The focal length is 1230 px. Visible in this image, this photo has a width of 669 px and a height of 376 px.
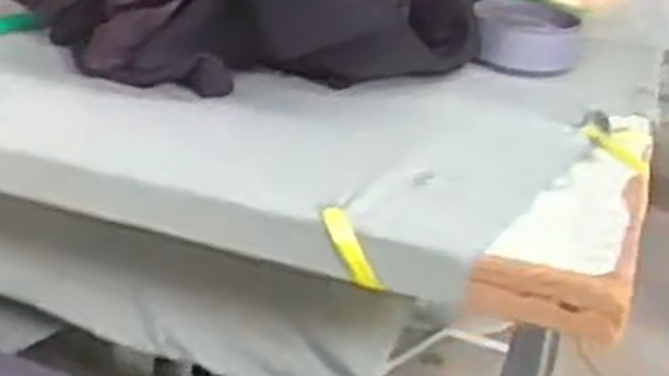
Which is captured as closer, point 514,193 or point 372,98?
point 514,193

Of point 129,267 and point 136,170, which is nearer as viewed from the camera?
point 136,170

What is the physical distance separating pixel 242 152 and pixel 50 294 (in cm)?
22.3

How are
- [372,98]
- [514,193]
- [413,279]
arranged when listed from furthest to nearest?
[372,98], [514,193], [413,279]

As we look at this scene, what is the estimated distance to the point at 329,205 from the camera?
21.99 inches

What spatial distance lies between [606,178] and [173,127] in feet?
0.708

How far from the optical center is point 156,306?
2.457ft

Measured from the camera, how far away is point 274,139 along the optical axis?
0.623 meters

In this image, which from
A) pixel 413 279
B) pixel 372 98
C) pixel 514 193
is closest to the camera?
pixel 413 279

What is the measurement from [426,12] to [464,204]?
0.729 feet

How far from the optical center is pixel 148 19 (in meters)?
0.643

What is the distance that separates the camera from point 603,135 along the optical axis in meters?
0.672

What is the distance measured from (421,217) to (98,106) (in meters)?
0.185

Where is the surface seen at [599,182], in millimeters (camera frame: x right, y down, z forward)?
(129, -4, 626)

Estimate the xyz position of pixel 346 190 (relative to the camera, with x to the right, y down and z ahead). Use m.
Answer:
(0.005, 0.001, 0.574)

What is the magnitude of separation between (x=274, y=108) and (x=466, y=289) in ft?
0.559

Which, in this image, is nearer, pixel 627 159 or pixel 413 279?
pixel 413 279

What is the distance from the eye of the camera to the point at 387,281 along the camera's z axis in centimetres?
55.0

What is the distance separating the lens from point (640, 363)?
1.620 meters

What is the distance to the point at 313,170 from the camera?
1.949 feet

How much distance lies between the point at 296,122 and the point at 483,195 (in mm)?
111

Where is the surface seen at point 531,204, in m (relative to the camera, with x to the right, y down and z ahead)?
(0.091, 0.007, 0.597)

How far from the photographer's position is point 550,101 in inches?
28.48
